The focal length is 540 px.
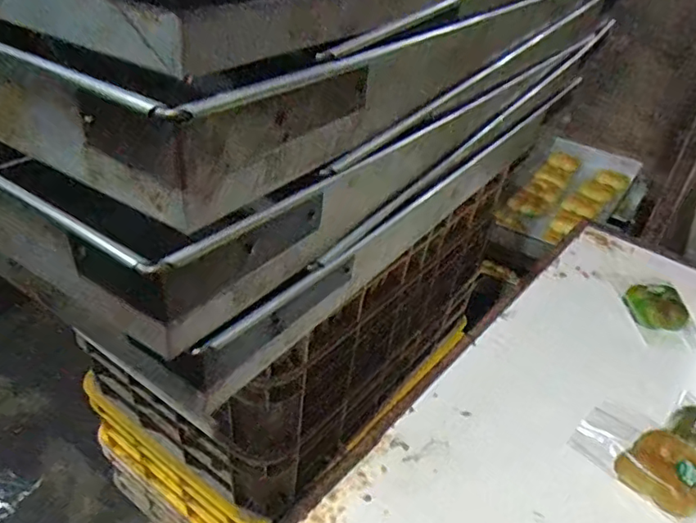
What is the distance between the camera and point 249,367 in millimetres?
370

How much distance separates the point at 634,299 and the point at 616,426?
0.341 meters

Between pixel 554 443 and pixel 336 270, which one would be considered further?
pixel 554 443

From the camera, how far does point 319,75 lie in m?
0.306

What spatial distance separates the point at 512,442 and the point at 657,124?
5.936ft

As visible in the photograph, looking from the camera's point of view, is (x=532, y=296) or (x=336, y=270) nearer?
(x=336, y=270)

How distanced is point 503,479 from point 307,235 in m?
0.585

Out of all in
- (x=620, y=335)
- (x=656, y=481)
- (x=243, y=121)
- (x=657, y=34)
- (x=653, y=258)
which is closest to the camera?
(x=243, y=121)

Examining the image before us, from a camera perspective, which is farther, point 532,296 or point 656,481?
point 532,296

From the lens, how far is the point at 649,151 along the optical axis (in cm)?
218.1

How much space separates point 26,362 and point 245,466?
617 millimetres

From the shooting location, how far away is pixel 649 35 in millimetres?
2072

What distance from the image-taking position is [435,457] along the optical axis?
0.787 metres

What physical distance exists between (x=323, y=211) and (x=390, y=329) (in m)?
0.406

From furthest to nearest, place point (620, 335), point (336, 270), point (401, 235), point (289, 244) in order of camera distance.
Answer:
point (620, 335)
point (401, 235)
point (336, 270)
point (289, 244)

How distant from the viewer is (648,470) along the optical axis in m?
0.773

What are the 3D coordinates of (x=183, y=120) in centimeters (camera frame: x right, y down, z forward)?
(-7.2, -6.1, 24.0)

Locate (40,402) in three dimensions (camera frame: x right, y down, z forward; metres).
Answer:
(-0.618, 0.283, 1.069)

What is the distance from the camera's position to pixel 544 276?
1178 millimetres

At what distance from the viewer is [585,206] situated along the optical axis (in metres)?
1.733

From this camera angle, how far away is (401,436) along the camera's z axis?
808 mm

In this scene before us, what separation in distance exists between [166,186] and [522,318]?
0.916 m

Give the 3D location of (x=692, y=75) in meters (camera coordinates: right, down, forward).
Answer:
(1.247, -0.671, 2.038)
